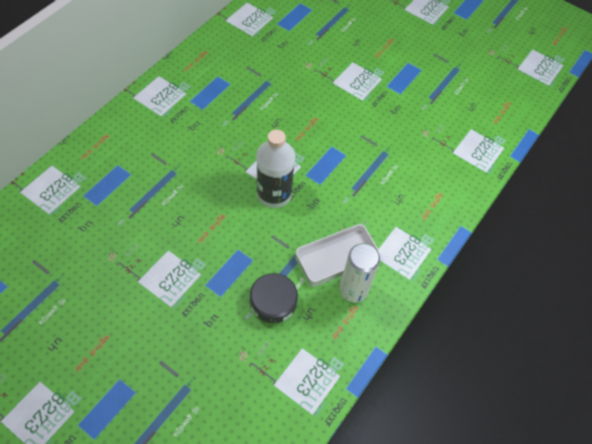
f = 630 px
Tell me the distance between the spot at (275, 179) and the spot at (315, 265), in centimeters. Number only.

17.5

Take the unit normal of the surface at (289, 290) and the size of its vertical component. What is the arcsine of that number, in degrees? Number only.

90

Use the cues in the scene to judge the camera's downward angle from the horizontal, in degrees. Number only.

59

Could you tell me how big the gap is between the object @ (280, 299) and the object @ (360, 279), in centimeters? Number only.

7.9

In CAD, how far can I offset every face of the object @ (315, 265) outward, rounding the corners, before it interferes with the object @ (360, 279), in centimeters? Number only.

0.8

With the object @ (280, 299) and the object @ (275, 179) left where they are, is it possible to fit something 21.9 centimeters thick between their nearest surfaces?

no

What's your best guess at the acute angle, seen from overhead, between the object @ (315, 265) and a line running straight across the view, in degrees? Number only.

25

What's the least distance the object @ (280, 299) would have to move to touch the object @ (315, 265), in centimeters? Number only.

3.1

